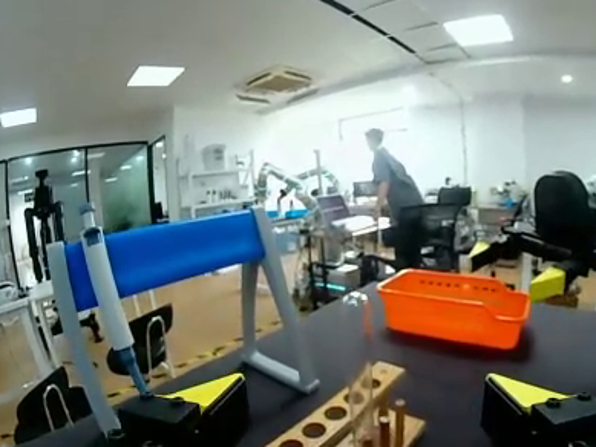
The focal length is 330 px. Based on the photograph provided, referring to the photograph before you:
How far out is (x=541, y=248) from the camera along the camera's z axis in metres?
0.308

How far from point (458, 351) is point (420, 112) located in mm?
5524

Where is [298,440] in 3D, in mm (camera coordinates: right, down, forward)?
(-8, 183, 235)

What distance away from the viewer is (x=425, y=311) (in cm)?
54.7

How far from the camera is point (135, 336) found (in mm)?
1149

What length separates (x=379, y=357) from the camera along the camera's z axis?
1.680 ft

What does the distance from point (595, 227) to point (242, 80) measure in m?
4.423

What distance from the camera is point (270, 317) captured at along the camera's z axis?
2728 millimetres

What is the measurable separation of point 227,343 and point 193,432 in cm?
241.8

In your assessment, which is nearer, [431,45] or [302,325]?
[302,325]

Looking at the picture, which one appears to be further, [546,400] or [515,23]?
[515,23]

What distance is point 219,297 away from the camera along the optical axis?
11.171 feet

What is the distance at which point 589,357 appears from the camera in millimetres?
348

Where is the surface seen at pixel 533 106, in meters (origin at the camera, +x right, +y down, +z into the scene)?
(3.477, -1.966, 3.822)

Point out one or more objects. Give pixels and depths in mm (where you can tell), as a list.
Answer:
- pipette (112, 308): 269 mm
- tube (363, 366)
- orange bin (455, 308): 501 mm

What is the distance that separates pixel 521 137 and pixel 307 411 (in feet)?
17.133

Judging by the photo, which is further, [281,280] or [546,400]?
[281,280]

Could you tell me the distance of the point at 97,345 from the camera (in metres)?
2.339
